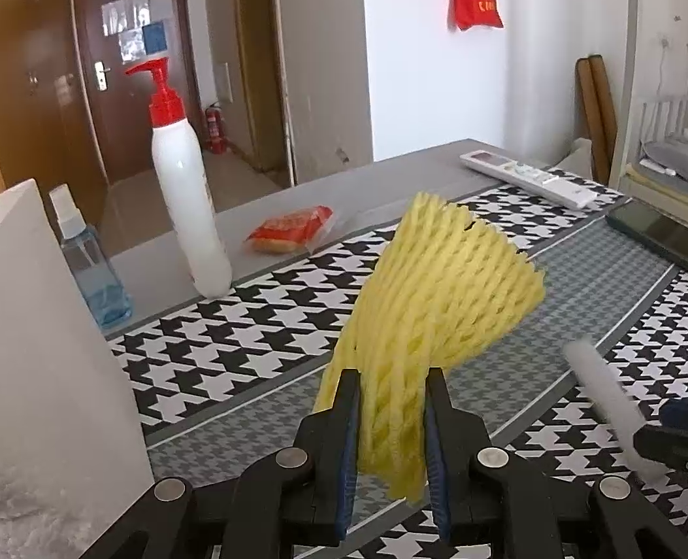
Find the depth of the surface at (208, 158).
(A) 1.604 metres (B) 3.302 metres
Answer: B
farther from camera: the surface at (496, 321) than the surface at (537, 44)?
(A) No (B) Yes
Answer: A
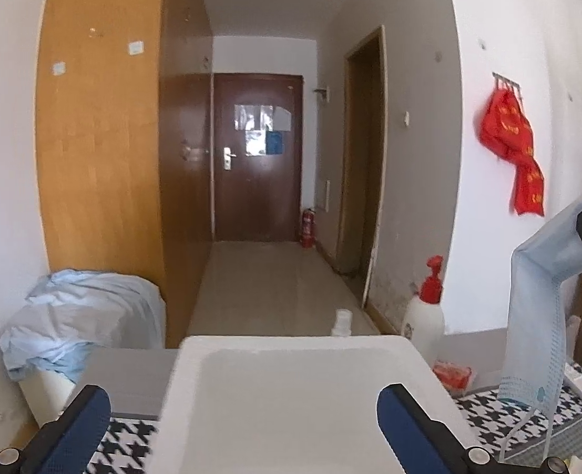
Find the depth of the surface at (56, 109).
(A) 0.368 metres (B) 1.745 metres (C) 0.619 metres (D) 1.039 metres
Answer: D
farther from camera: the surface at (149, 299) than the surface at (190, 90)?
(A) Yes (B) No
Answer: B
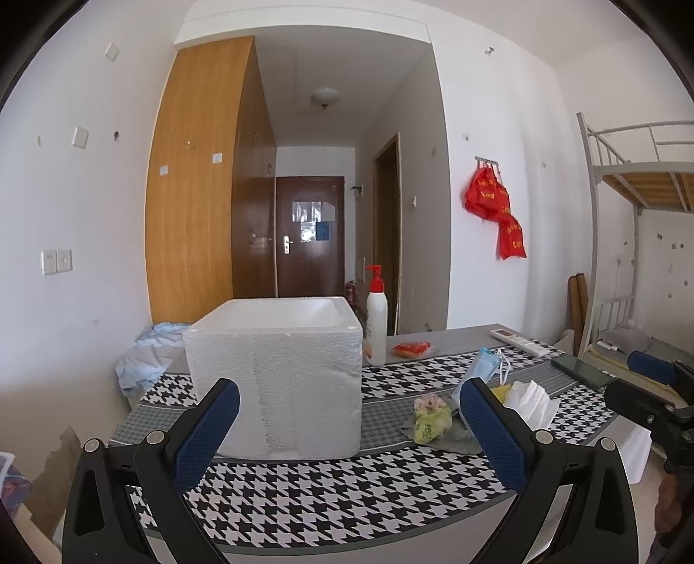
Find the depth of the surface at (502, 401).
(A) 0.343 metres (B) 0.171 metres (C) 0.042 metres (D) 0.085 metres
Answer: A
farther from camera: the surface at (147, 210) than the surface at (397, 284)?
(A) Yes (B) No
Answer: B
